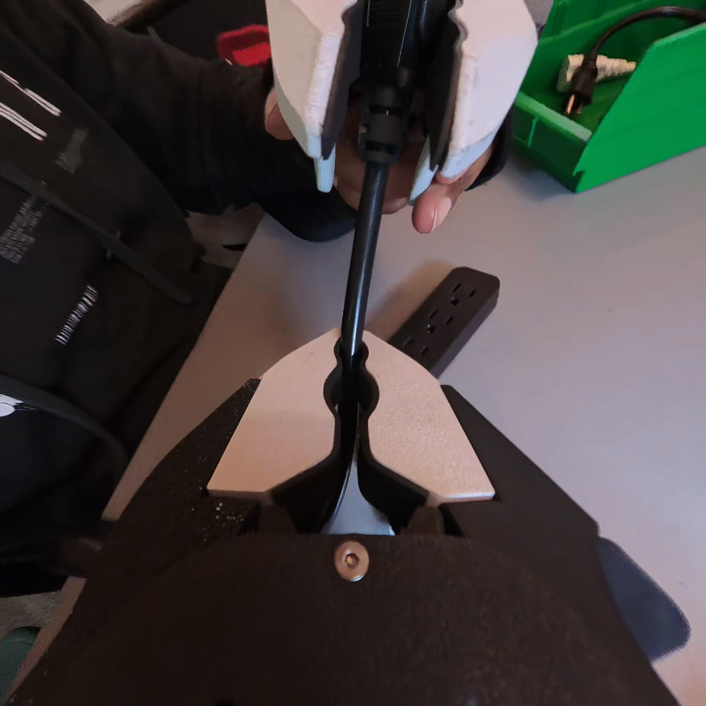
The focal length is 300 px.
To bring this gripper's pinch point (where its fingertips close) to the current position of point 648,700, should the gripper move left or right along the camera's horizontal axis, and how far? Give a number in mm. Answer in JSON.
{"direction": "right", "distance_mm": 40}

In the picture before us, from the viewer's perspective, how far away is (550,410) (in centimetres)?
18.4

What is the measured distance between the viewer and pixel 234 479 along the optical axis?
0.218 feet

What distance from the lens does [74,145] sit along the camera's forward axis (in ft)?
0.786

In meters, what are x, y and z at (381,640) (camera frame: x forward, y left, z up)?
(0.041, -0.004, -0.040)

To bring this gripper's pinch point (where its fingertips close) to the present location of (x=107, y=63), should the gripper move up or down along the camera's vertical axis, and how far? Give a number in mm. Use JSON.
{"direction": "up", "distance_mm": 251}

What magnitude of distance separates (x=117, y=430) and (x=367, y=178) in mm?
267

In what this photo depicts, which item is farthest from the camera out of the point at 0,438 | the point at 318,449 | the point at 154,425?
the point at 154,425

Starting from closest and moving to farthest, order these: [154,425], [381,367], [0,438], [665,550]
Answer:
[381,367] → [665,550] → [0,438] → [154,425]

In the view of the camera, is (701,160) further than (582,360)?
Yes

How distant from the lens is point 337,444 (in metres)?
0.075

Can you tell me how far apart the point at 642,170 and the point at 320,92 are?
0.353m

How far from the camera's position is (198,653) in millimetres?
40

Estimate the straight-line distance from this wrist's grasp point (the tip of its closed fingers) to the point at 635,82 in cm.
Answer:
25.4

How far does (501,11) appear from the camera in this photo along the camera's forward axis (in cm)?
7.9

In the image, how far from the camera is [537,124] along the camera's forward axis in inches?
10.32

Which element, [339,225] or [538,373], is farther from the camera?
[339,225]

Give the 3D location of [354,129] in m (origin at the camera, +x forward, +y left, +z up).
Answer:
(0.146, -0.001, 0.110)

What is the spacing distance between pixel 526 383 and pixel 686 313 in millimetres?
115

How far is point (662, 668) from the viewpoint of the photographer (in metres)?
0.124

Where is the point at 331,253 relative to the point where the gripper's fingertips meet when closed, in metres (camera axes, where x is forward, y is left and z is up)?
(0.163, 0.022, 0.094)

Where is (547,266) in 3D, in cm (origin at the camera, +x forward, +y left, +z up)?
(23.8, -15.6, 7.0)

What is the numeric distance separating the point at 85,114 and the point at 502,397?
40.9 centimetres

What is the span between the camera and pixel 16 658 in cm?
22.7

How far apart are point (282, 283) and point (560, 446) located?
0.859 ft

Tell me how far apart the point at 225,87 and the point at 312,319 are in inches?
9.96
